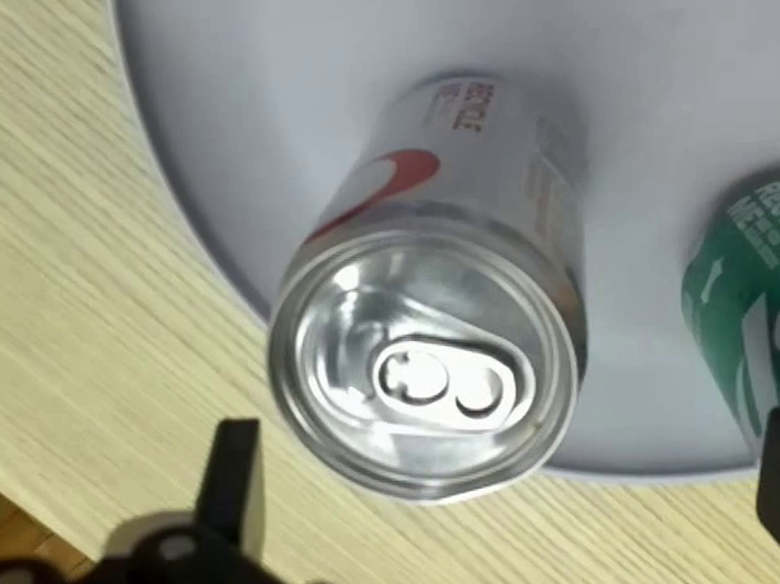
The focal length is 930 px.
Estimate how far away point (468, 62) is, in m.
0.233
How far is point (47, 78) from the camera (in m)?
0.259
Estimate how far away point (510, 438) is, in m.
0.161
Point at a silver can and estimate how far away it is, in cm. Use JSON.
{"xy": [428, 316], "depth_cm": 15.3}
